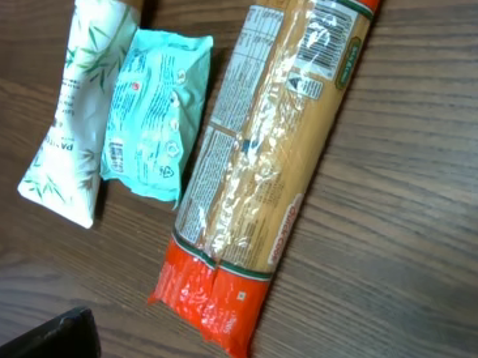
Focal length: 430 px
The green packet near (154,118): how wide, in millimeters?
72 mm
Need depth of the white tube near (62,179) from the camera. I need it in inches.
13.8 in
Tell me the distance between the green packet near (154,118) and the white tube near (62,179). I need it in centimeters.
10.5 cm
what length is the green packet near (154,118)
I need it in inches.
5.1 in
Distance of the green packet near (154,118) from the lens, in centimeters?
31.8 cm
